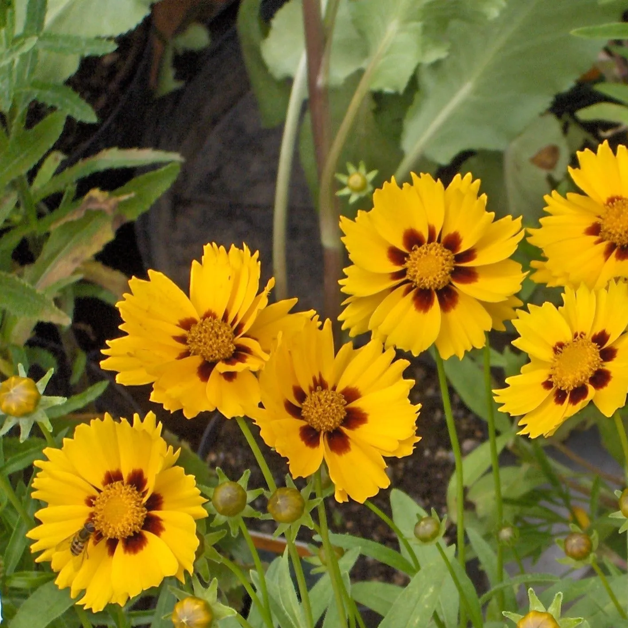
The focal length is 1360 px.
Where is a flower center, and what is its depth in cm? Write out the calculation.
Pixel: (119, 511)
Endpoints: (113, 537), (122, 480)
Size in pixels = √((122 - 113)² + (537 - 480)²) = 58 px
Real size ≈ 1.5 cm
Depth = focal length × real size / size in pixels = 1360 × 1.5 / 58 = 35.2 cm
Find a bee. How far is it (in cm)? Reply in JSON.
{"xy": [79, 542], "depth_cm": 35.3}
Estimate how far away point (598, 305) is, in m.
0.36
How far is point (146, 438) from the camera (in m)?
0.35
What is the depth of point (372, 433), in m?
0.34
